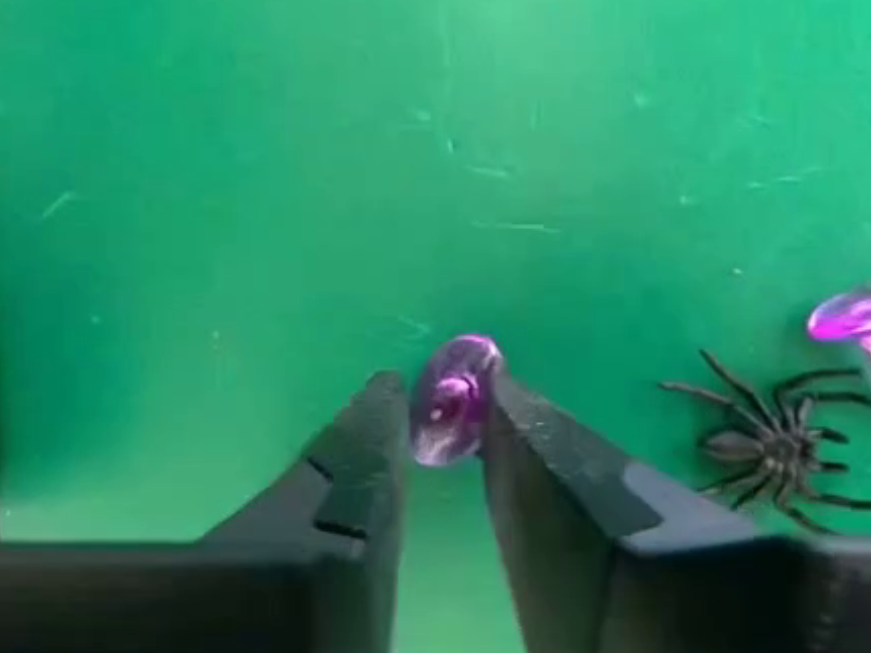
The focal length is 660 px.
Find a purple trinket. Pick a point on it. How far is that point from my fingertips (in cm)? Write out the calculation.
Where the fingertips would meet: at (459, 411), depth ≈ 10.9 cm
Purple trinket: at (453, 385), depth ≈ 10.9 cm
Forward = object depth − fingertip depth = 10.9 − 10.9 = 0.0 cm
Right of the fingertips ≈ -0.1 cm
Down from the fingertips ≈ -0.4 cm
Total distance = √(forward² + right² + down²) = √(0.0² + (-0.1)² + (-0.4)²) = 0.4 cm
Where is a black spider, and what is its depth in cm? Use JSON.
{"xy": [772, 445], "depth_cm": 9.9}
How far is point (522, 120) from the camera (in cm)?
11.1
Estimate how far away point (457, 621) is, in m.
0.111
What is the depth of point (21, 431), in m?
0.135
